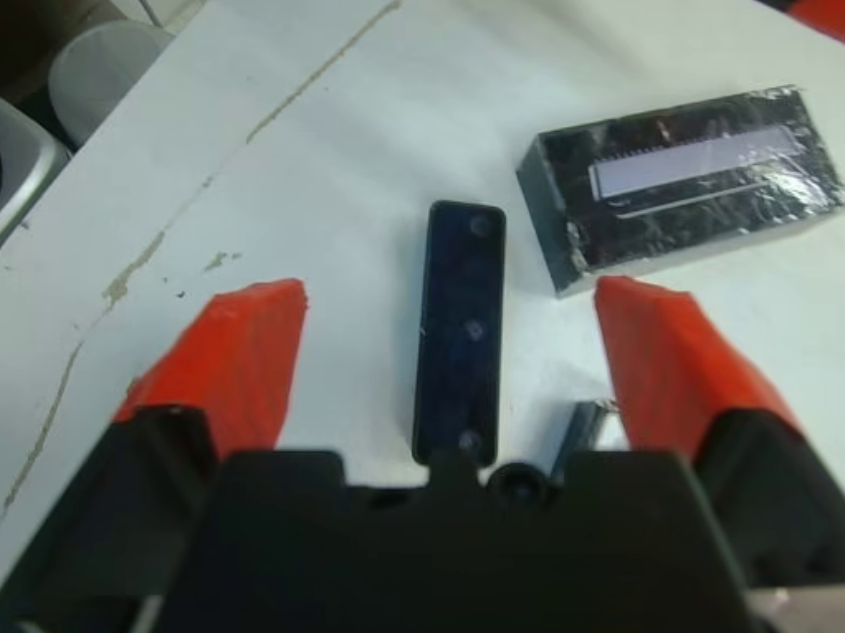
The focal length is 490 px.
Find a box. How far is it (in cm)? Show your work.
Position in the image: (635, 195)
Edges: (532, 219), (822, 143)
Size in the image = √((822 − 532)² + (219 − 143)²) = 300 px
Physical size ≈ 11.3 cm
Distance = focal length × physical size ÷ size in the image = 490 × 11.3 ÷ 300 = 18.5 cm
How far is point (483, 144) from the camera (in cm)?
19.2
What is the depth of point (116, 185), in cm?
17.0
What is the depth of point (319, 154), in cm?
18.2
